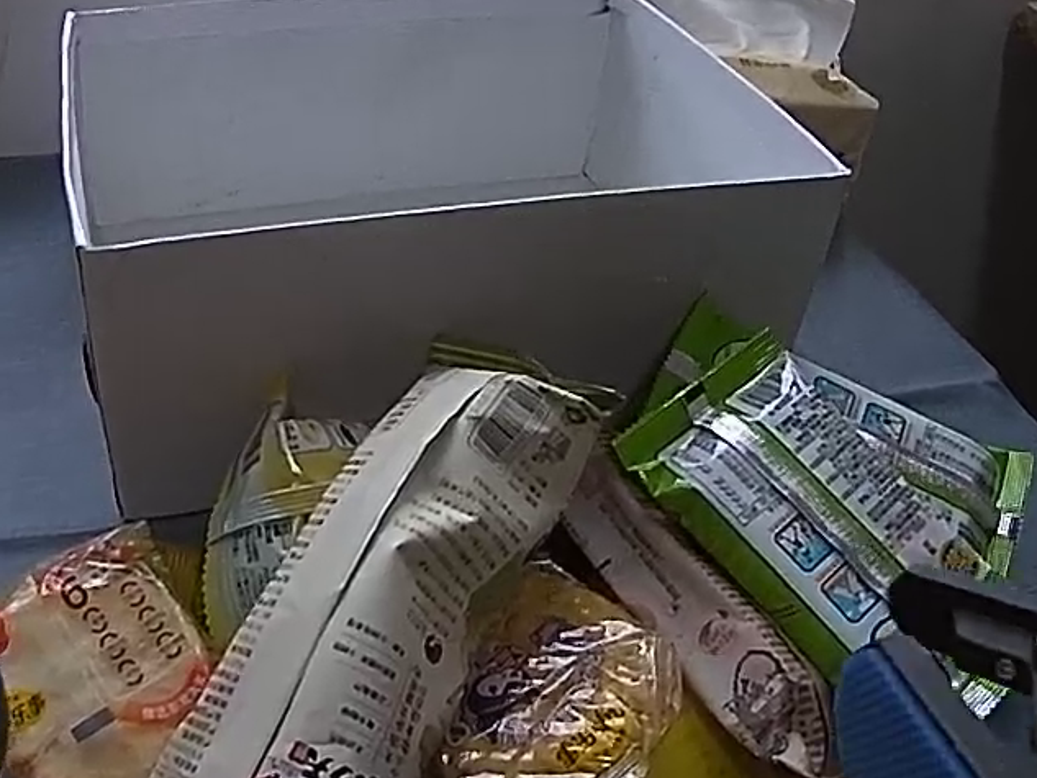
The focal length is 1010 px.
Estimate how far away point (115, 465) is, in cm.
34.0
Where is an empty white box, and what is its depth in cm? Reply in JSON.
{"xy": [448, 269], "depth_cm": 33.0}
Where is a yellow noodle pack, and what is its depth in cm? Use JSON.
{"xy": [562, 713], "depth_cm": 26.2}
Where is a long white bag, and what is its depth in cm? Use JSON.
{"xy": [367, 664], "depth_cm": 23.7}
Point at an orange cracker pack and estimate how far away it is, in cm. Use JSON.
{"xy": [87, 677], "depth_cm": 26.9}
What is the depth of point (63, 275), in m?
0.471
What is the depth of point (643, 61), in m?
0.503
